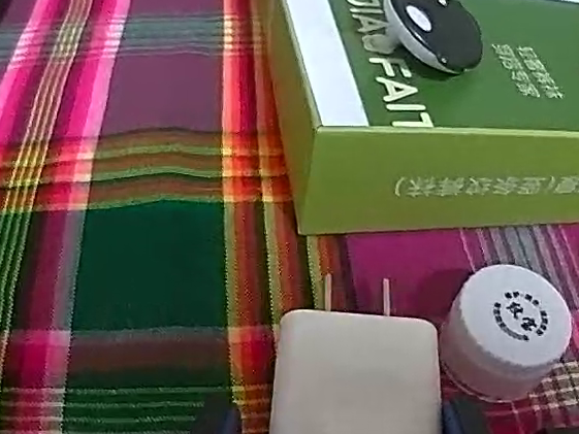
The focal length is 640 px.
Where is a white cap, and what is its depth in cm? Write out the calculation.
Pixel: (508, 323)
Endpoints: (455, 297), (554, 369)
Span in pixels = √((554 − 455)² + (369 − 297)²) = 122 px
Real span ≈ 2.6 cm
Distance = focal length × real span / span in pixels = 640 × 2.6 / 122 = 13.6 cm
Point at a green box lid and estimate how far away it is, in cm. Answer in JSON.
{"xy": [542, 167], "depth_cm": 15.2}
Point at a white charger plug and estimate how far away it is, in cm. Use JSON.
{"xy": [352, 421], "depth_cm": 11.3}
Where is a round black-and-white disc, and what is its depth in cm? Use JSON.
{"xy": [432, 27], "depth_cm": 19.7}
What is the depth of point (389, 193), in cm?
15.1
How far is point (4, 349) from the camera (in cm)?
13.0
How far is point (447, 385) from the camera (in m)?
0.14
